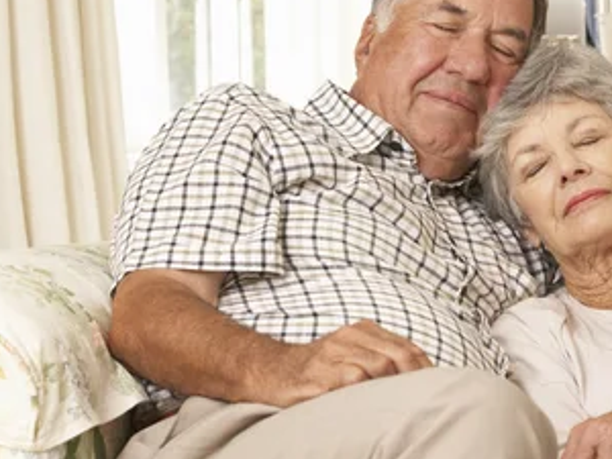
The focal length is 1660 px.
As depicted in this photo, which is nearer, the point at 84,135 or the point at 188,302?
the point at 188,302

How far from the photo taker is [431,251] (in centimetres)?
202

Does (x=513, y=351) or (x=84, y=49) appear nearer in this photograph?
(x=513, y=351)

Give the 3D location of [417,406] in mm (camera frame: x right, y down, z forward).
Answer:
(94, 151, 1408)

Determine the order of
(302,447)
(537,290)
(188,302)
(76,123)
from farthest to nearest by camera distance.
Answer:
(76,123) → (537,290) → (188,302) → (302,447)

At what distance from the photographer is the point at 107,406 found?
5.53 feet

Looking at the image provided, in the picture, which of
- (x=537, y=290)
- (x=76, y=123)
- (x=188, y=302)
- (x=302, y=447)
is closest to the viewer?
(x=302, y=447)

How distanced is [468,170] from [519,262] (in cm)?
16

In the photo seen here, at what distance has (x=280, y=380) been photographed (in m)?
1.61

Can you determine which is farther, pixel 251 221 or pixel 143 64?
pixel 143 64

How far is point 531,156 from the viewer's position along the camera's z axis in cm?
198

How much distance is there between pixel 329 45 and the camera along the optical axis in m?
4.20

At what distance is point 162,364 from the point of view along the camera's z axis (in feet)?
5.62

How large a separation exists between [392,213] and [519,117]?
7.6 inches

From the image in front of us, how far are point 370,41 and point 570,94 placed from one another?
0.39 metres

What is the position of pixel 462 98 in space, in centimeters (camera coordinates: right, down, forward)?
(20, -17, 214)

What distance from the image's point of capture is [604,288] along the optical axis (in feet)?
6.51

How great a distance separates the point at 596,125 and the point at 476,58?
0.77 feet

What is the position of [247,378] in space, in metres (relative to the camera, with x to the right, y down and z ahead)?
(-0.06, 0.15, 1.64)

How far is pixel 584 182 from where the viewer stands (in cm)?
195

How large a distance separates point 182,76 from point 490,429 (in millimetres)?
2725

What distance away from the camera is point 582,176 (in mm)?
1955

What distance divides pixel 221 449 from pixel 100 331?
25cm
